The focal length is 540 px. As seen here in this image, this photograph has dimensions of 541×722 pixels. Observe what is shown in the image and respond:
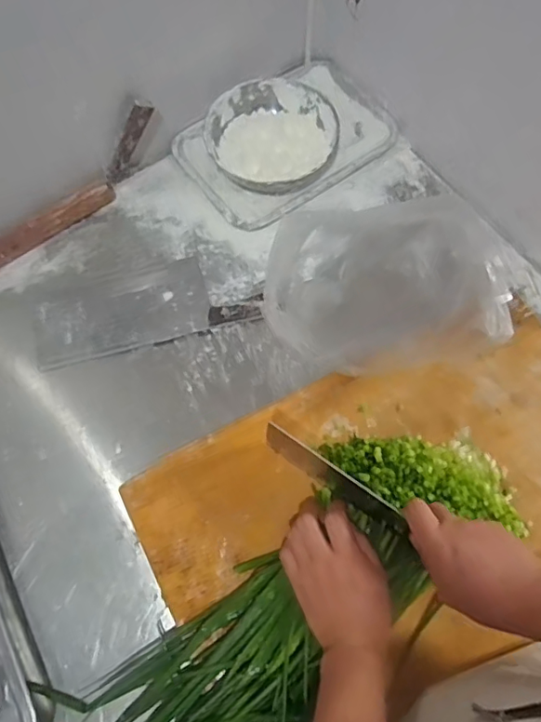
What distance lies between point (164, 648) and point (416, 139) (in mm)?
718

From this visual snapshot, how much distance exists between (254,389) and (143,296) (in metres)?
0.185

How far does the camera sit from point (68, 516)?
1.979 ft

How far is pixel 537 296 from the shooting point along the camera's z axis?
72.0 centimetres

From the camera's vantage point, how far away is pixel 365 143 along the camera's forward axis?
2.476ft

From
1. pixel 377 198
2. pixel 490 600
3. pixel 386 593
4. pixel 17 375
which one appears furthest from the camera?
pixel 377 198

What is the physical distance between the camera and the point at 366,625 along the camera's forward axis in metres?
0.495

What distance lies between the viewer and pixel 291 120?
0.728 m

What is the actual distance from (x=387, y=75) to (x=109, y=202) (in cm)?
41.1

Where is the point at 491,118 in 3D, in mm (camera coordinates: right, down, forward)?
(274, -301, 667)

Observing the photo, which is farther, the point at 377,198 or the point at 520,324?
the point at 377,198

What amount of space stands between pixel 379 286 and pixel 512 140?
23.7 centimetres

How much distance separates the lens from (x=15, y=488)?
61.0 centimetres

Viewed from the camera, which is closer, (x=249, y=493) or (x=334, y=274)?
(x=249, y=493)

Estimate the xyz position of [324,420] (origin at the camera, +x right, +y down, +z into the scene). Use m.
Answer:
(0.065, 0.070, 0.641)

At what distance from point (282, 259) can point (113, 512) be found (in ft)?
1.136

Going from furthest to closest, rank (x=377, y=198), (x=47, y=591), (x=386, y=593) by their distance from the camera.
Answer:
(x=377, y=198) > (x=47, y=591) > (x=386, y=593)

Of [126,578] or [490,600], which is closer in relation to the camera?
[490,600]

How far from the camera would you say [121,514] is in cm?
60.9

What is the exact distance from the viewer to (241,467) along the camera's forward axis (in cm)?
60.5

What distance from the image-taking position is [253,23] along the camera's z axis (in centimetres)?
68.4

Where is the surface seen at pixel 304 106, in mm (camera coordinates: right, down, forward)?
(46, -343, 725)

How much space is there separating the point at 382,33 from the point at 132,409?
0.572 m
